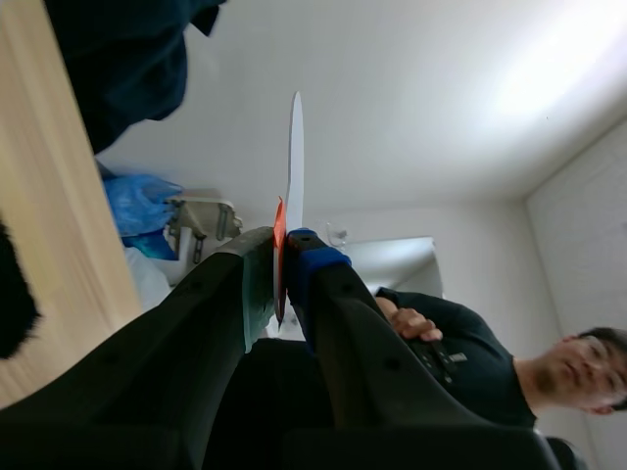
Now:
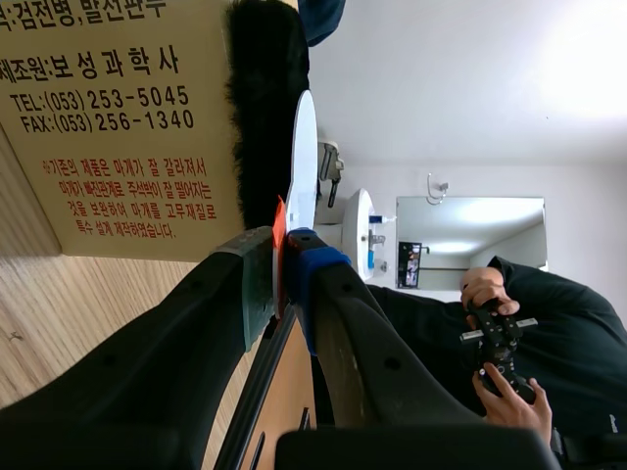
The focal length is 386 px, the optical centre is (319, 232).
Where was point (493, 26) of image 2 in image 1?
[358, 91]
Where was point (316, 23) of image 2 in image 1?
[157, 100]
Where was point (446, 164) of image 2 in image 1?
[342, 212]
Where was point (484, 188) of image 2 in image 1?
[380, 232]
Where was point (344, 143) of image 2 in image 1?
[237, 201]
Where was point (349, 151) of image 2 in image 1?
[244, 208]
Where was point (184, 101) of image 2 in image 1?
out of view
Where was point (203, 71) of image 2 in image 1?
out of view
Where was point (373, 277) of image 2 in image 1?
[285, 332]
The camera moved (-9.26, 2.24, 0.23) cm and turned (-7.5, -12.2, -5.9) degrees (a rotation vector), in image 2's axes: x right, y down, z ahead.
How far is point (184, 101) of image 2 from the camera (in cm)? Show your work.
Same point in image 1: out of view, so can't triangulate
Depth ~ 12.8 cm
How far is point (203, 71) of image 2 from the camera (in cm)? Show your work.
Same point in image 1: out of view, so can't triangulate
Depth ~ 12.1 cm
